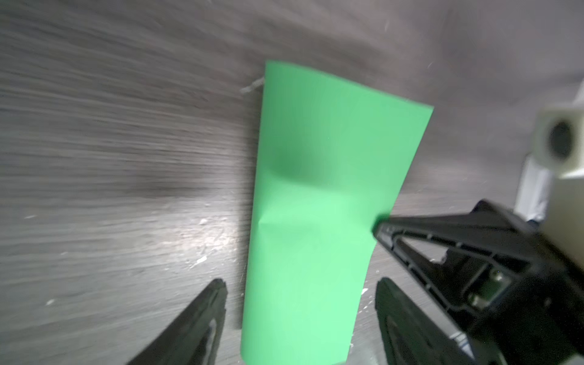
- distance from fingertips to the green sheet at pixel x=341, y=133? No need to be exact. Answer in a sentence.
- Right now, the green sheet at pixel x=341, y=133 is 80 mm from the gripper tips.
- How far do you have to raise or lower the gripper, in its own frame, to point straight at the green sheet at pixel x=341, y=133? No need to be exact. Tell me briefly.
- Go 56 mm up.
